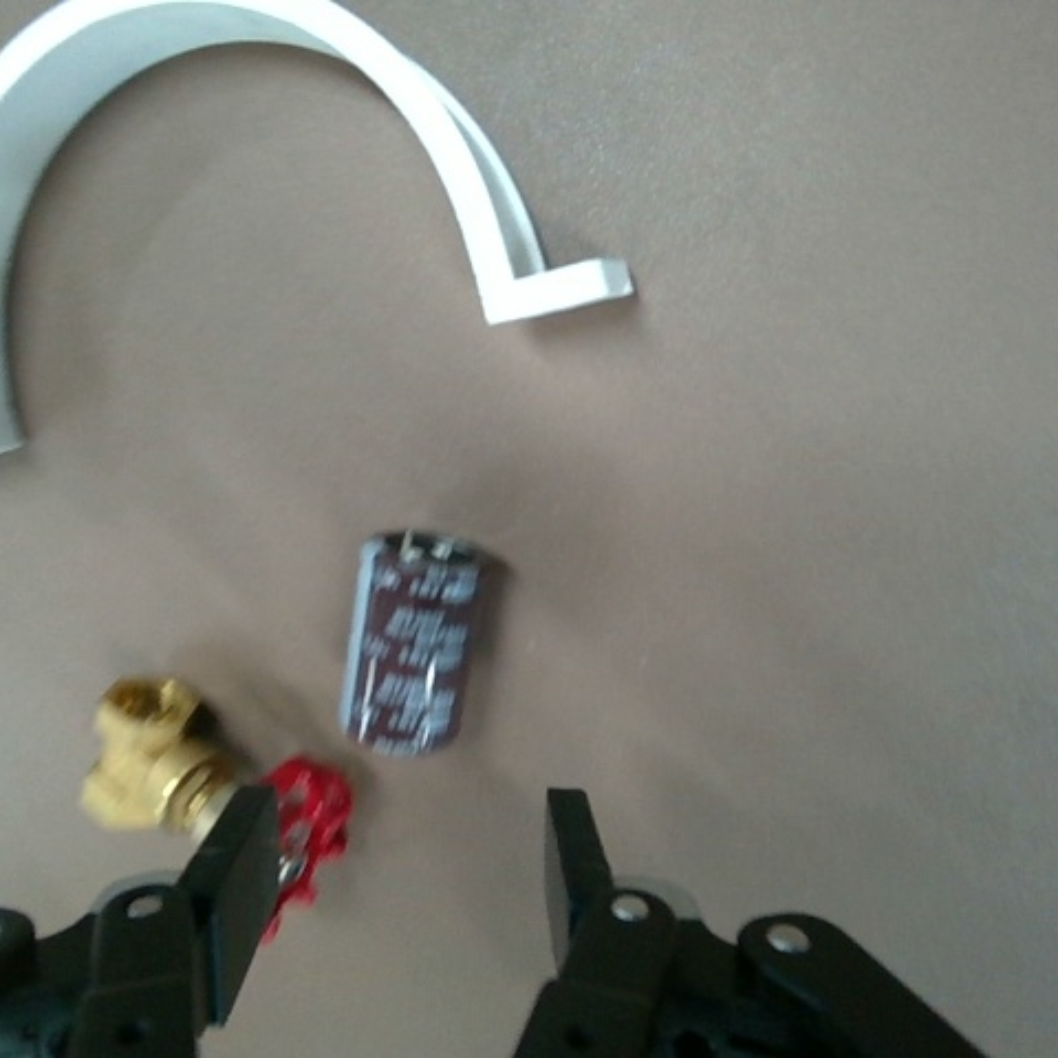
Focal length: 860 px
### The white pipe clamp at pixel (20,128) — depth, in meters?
around 0.207 m

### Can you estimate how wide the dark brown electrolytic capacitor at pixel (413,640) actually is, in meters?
around 0.027 m

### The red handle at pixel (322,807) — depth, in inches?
around 8.4 in

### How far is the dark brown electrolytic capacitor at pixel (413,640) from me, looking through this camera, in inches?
around 7.5 in

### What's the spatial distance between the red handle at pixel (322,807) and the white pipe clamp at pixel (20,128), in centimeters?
around 18.3 cm

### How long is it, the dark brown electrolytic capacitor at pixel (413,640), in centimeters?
around 5.2 cm

